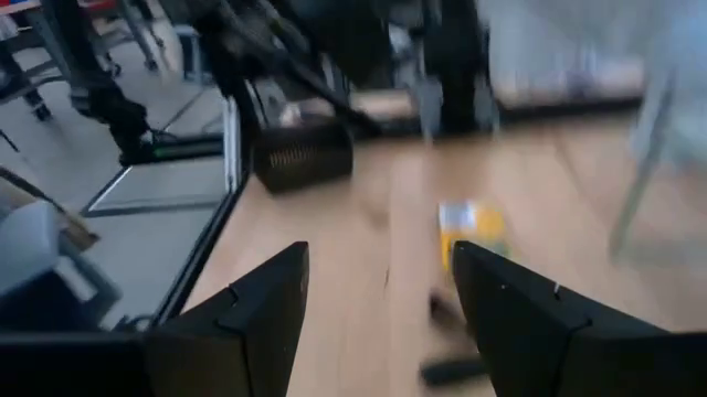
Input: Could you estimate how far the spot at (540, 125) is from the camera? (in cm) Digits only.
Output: 57.5
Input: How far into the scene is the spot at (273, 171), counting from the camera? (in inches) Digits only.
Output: 20.2
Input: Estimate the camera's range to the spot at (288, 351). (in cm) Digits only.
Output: 8.4
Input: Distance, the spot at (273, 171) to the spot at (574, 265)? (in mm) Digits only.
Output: 385
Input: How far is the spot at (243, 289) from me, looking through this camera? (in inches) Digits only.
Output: 2.9
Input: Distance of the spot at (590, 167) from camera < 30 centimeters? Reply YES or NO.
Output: NO.
